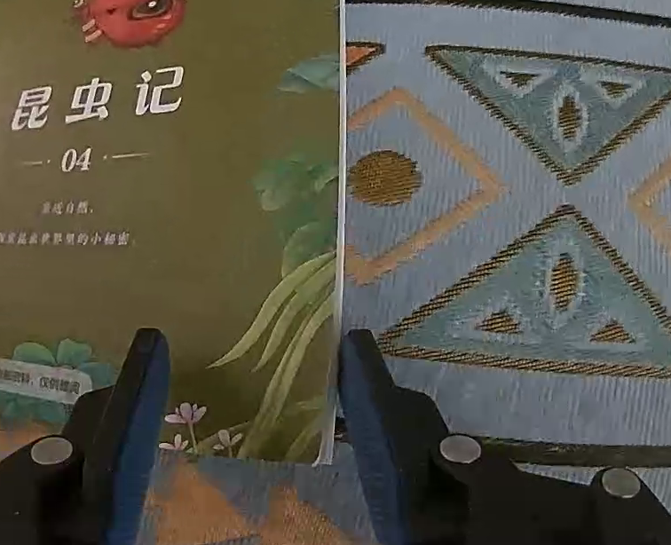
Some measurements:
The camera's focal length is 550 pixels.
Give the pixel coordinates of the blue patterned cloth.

550,155

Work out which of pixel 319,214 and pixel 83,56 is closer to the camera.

pixel 319,214

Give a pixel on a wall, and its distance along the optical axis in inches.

wall not visible

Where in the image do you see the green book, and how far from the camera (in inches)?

151,109, 6 inches

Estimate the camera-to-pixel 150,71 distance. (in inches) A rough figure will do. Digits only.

6

